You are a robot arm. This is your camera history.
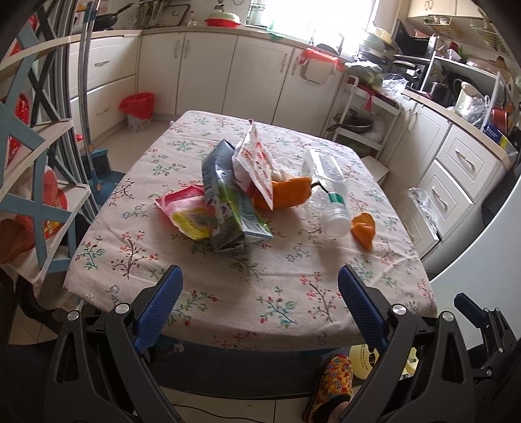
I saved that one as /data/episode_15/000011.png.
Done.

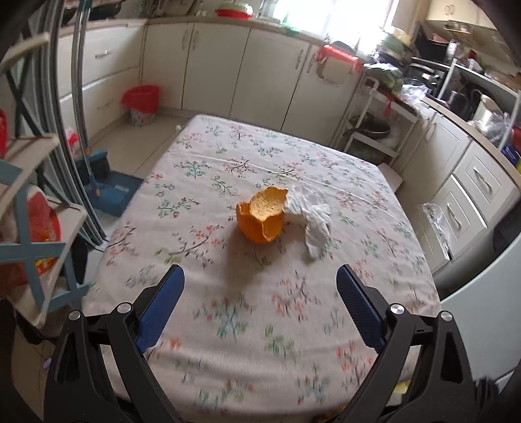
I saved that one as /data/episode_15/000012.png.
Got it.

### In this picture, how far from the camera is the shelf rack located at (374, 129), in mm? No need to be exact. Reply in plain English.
The range from the camera to the shelf rack located at (374, 129) is 979mm.

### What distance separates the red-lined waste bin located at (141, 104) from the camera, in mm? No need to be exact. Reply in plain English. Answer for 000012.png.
From the look of it, the red-lined waste bin located at (141, 104) is 975mm from the camera.

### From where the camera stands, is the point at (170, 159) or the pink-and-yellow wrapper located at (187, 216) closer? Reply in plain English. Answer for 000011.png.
Of the point at (170, 159) and the pink-and-yellow wrapper located at (187, 216), nearest the camera position is the pink-and-yellow wrapper located at (187, 216).

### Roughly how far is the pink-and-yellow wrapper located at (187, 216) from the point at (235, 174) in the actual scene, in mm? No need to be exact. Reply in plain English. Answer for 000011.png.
Measured point to point, the pink-and-yellow wrapper located at (187, 216) and the point at (235, 174) are 69mm apart.

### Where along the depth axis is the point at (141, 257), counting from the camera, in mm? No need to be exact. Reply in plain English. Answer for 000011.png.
The picture puts the point at (141, 257) at a depth of 173mm.

